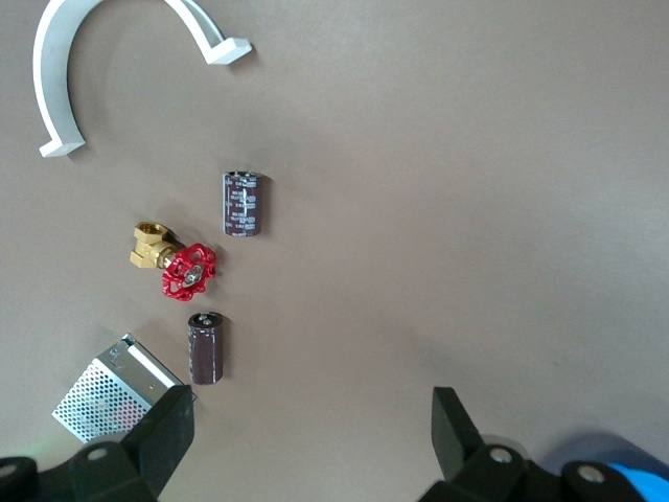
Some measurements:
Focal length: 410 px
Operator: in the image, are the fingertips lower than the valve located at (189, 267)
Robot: Yes.
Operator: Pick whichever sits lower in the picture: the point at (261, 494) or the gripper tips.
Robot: The point at (261, 494).
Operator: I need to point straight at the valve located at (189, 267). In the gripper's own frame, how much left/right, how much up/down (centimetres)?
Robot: 10.7 centimetres left, 3.9 centimetres up.
